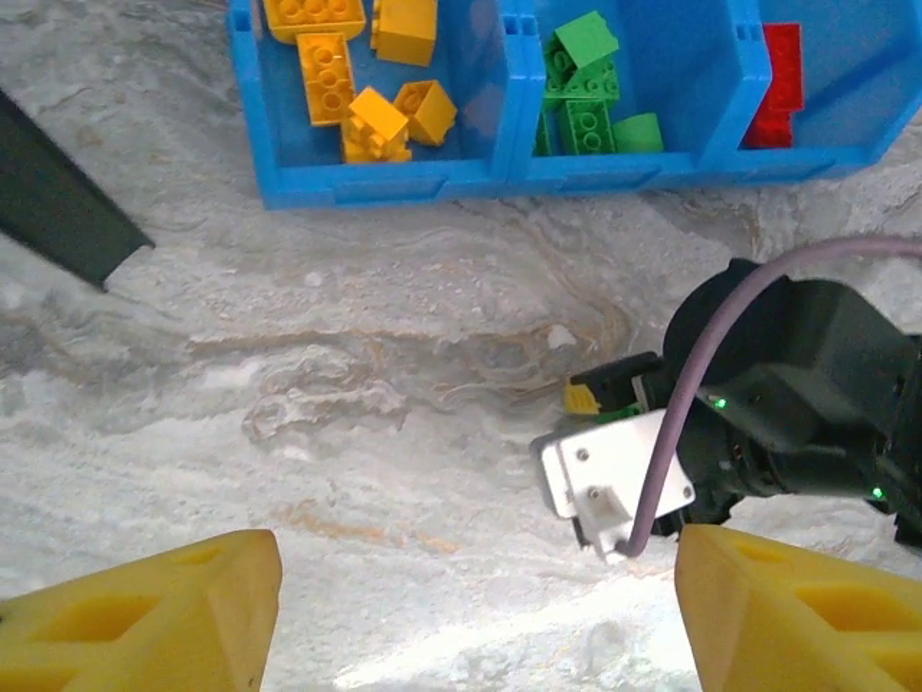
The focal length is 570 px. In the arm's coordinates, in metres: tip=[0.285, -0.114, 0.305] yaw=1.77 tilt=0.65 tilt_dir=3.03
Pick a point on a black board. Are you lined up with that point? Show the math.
Black board: at (59, 202)
Going straight down, the gripper lands at: (373, 473)
Gap right in the picture: about -0.154 m
Gap up in the picture: about 0.128 m
Picture right, in the arm's axes = (cos(yaw), sin(yaw)) = (cos(1.77), sin(1.77)) = (-0.198, 0.980)
Picture up, in the arm's axes = (-sin(yaw), cos(yaw)) = (-0.980, -0.198)
Move = gap right * picture right + gap up * picture up = -0.154 * (-0.198, 0.980) + 0.128 * (-0.980, -0.198) = (-0.095, -0.176) m
New position = tip + move = (0.285, -0.114) + (-0.095, -0.176) = (0.190, -0.290) m
Distance to move = sqrt((-0.095)^2 + (-0.176)^2) = 0.200 m
Lined up (within 0.02 m)? 0.200 >= 0.02, so no
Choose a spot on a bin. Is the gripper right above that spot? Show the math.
Bin: at (476, 173)
Going straight down, the gripper lands at: (373, 473)
Gap right in the picture: about 0.055 m
Gap up in the picture: about 0.187 m
Picture right, in the arm's axes = (cos(yaw), sin(yaw)) = (cos(1.77), sin(1.77)) = (-0.198, 0.980)
Picture up, in the arm's axes = (-sin(yaw), cos(yaw)) = (-0.980, -0.198)
Move = gap right * picture right + gap up * picture up = 0.055 * (-0.198, 0.980) + 0.187 * (-0.980, -0.198) = (-0.194, 0.017) m
New position = tip + move = (0.285, -0.114) + (-0.194, 0.017) = (0.091, -0.097) m
Distance to move = sqrt((-0.194)^2 + 0.017^2) = 0.195 m
Lined up (within 0.02 m)? 0.195 >= 0.02, so no
